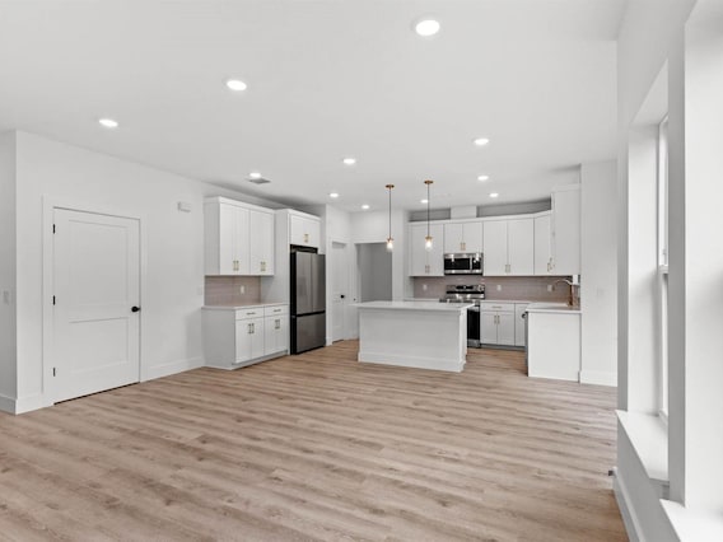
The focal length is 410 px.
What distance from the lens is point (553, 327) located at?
17.0 ft

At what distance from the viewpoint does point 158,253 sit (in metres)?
5.33

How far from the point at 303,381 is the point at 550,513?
3.38 meters

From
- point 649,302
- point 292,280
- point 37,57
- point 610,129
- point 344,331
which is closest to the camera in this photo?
point 649,302

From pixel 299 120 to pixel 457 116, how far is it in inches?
55.3

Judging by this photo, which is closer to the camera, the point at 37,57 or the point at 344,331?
the point at 37,57

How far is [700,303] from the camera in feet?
4.07

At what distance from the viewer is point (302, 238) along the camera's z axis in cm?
728

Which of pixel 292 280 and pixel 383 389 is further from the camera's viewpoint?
pixel 292 280

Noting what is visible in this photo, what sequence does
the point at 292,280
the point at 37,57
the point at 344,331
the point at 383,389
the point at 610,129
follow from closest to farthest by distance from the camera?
1. the point at 37,57
2. the point at 610,129
3. the point at 383,389
4. the point at 292,280
5. the point at 344,331

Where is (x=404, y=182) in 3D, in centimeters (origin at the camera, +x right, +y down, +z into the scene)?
(64, -131, 601)

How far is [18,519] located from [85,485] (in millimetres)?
372

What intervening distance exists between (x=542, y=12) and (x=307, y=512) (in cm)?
299

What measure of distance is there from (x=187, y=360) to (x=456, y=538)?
4773mm

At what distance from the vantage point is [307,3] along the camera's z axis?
208 cm

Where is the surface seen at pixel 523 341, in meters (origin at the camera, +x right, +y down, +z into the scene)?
(2.81, 1.22, 6.98)

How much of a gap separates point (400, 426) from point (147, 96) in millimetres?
3389

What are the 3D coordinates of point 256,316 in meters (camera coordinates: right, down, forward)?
(-1.59, 0.69, 6.17)

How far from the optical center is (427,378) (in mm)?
5131

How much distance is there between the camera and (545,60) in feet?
8.68

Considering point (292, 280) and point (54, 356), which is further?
point (292, 280)

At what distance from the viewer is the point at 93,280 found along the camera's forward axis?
461cm

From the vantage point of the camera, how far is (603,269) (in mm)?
4898
